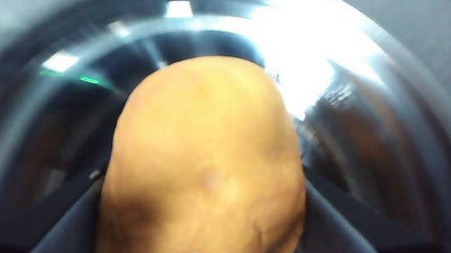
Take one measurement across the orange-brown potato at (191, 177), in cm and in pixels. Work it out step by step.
True size ~ 5.3 cm
Edge pixels: (106, 177), (303, 177)
Size in the image = 303 - 106 = 197 px
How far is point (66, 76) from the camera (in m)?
0.22
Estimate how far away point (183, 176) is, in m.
0.09
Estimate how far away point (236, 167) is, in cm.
8.8
